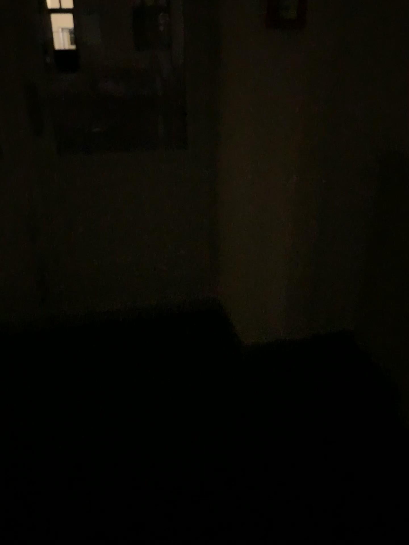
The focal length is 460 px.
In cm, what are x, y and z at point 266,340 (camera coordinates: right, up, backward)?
(31, -37, -229)

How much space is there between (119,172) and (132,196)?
13cm

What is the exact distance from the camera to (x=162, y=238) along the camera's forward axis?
8.02ft

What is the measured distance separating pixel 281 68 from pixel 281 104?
130 millimetres

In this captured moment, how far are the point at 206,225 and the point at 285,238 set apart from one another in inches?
22.7

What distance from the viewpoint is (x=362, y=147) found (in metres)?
1.94

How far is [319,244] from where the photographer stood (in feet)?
6.96

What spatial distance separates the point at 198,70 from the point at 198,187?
56cm

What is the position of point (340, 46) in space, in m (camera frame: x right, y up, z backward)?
(0.52, 0.83, -1.74)

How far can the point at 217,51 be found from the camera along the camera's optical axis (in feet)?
6.83

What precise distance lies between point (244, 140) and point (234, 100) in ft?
0.54

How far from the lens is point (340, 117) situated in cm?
187

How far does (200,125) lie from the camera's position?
89.4 inches

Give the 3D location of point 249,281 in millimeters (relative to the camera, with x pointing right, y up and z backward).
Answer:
(215, -68, -2170)

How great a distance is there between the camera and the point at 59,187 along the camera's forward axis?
2.19 meters

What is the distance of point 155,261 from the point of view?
2.50 m

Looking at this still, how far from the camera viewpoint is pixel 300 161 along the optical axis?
73.0 inches
